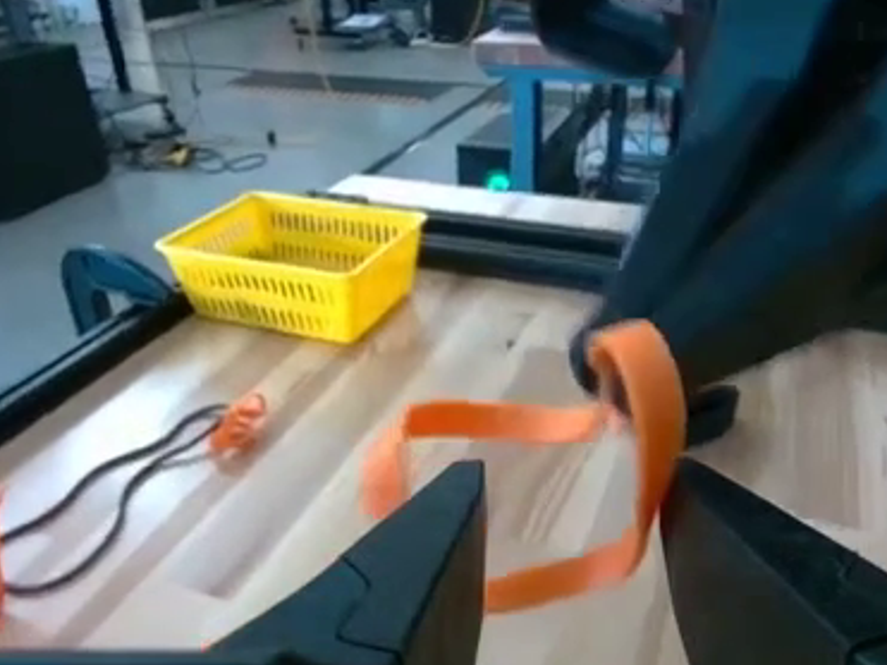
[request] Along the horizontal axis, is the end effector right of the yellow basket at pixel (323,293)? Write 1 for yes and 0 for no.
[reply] 1
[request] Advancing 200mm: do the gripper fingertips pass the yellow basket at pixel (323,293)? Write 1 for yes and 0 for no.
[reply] 0
